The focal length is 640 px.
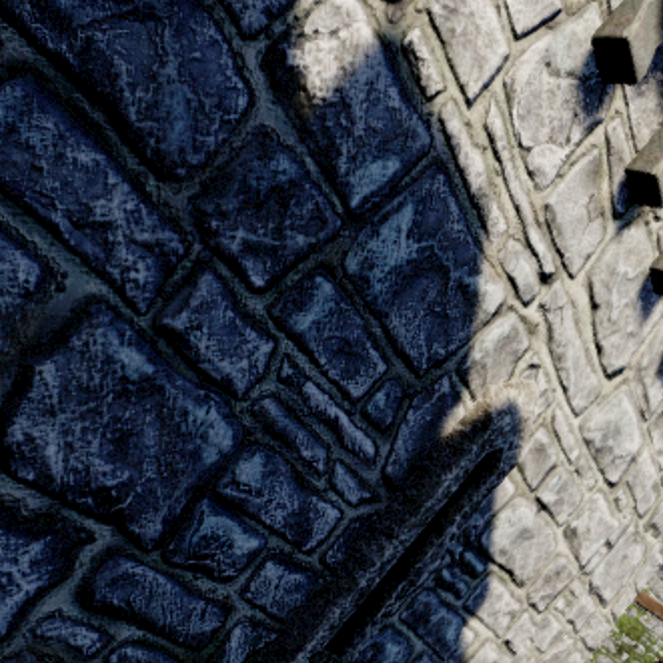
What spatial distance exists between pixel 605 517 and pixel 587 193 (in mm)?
3537

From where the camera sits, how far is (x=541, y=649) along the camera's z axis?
6742mm

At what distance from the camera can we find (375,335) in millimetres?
3563

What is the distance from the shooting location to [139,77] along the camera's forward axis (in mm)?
2287

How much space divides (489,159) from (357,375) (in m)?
1.37

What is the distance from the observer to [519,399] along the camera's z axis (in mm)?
4546

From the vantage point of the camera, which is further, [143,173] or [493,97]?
[493,97]

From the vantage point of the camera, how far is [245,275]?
2.89m

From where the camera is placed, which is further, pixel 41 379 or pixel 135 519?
pixel 135 519

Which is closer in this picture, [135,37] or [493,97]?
[135,37]

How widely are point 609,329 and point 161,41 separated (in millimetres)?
4018

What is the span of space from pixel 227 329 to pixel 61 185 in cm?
100

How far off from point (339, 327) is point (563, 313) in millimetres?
1986

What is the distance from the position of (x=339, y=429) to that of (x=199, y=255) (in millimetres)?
1440

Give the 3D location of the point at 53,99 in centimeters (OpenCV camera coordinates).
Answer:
(-97, -81, 213)

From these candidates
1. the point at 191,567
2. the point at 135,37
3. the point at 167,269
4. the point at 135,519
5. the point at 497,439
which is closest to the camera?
the point at 135,37

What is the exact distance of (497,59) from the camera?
11.0ft

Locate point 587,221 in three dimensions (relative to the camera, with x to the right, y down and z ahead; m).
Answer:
(1.63, -0.71, 4.38)

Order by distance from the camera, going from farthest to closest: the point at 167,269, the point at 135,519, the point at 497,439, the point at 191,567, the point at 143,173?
the point at 497,439 > the point at 191,567 > the point at 135,519 > the point at 167,269 > the point at 143,173

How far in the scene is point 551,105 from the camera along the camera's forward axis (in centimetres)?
374

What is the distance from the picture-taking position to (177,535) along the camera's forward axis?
3211 millimetres

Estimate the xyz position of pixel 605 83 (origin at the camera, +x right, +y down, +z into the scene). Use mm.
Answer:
(1554, -1432, 3918)

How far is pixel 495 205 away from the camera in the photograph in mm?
3771
